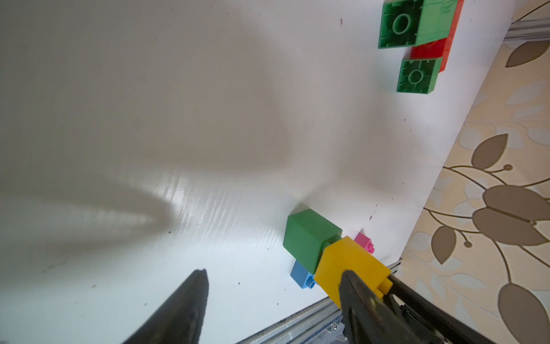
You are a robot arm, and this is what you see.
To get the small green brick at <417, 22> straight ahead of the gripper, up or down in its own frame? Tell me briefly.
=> Move up.
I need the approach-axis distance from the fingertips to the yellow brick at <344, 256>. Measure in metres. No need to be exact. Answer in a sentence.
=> The gripper's remaining advance to be level with the yellow brick at <344, 256> is 0.04 m.
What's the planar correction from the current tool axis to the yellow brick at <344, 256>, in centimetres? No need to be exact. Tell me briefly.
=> It's 5 cm right and 3 cm down.
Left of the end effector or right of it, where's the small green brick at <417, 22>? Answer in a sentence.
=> Compared with the jaws, the small green brick at <417, 22> is off to the right.
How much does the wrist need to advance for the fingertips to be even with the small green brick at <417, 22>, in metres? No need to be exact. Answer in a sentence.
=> The forward offset of the small green brick at <417, 22> from the gripper's fingertips along the gripper's axis is 0.12 m.
